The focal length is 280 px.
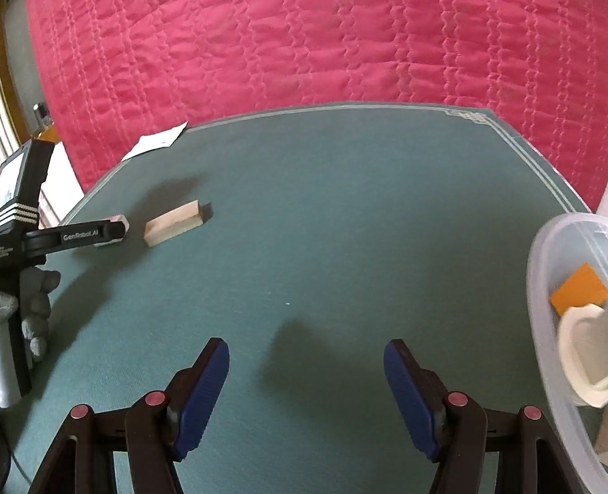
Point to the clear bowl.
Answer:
(540, 279)

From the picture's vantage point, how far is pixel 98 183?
44.6 centimetres

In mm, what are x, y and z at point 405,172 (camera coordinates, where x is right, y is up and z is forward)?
(103, 77, 267)

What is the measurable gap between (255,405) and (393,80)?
575mm

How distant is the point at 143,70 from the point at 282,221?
0.611 meters

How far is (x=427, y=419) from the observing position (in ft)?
0.203

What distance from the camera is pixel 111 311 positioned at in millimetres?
190

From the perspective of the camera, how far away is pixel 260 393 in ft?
0.429

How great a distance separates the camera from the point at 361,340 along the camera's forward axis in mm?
145

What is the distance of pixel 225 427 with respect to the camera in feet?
0.388

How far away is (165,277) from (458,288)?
21.6cm

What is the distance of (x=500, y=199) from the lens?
21.7cm

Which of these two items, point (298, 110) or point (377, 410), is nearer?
point (377, 410)

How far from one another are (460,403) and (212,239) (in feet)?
0.710

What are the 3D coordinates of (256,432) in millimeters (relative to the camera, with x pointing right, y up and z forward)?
(-24, -91, 115)

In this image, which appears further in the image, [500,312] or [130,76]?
[130,76]

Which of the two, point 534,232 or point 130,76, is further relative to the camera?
point 130,76

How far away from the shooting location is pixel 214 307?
0.179 meters
